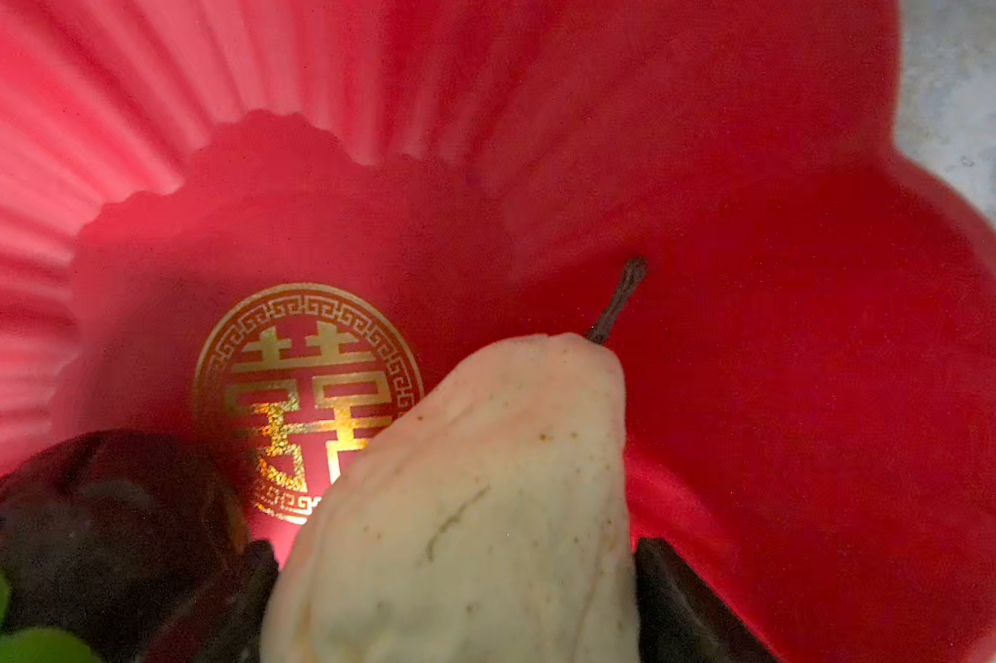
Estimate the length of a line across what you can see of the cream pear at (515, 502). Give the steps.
Real size: about 4.9 cm
Edges: (321, 503), (625, 502)
Size in pixels = sqrt((625 - 321)^2 + (503 - 502)^2) = 304 px
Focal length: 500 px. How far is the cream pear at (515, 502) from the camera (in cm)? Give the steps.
Distance from the camera = focal length * real size / size in pixels = 500 * 4.9 / 304 = 8.1 cm
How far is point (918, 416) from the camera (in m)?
0.079
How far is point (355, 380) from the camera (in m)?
0.126
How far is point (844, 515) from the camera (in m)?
0.087
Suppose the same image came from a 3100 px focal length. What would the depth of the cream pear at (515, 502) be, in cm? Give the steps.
Distance from the camera = focal length * real size / size in pixels = 3100 * 4.9 / 304 = 50.0 cm
